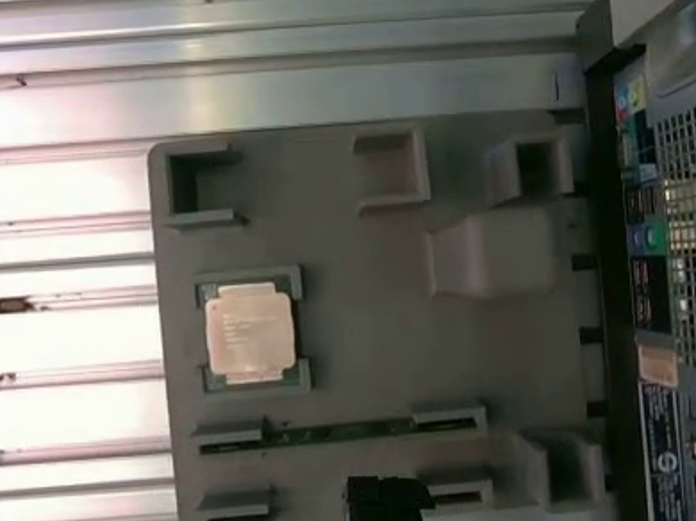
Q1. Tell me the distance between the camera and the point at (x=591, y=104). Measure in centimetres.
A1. 36.5

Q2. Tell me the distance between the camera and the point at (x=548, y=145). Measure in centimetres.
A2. 34.0

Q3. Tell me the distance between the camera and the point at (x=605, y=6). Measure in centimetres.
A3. 33.0

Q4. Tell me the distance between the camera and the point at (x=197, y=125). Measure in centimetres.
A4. 37.3

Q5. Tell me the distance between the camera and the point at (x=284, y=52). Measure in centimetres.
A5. 37.7

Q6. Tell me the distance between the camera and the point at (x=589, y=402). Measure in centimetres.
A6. 37.8

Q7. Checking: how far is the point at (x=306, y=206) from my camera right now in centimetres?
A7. 36.8

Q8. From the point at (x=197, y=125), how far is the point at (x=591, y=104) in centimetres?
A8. 20.7

